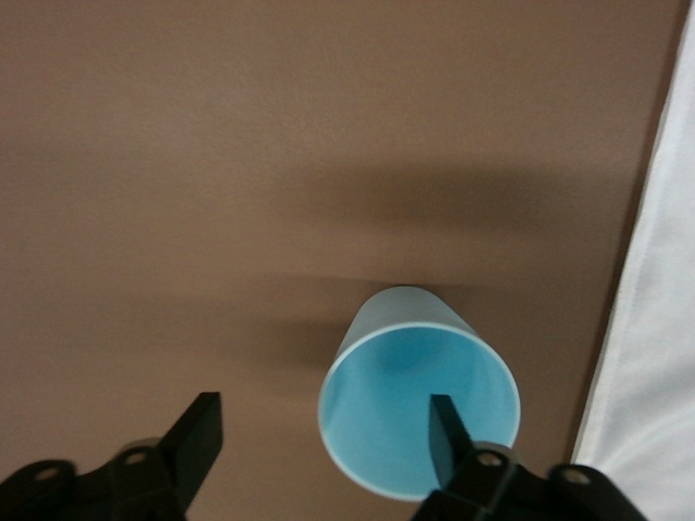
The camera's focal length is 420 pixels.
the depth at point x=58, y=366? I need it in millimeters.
252 millimeters.
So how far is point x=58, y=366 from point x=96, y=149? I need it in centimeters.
13.3 centimeters.
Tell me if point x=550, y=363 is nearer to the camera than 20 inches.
Yep.
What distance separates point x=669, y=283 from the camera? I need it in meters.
0.225 meters.
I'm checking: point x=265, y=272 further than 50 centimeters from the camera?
Nope.
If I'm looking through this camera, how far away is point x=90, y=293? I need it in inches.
9.5 inches.
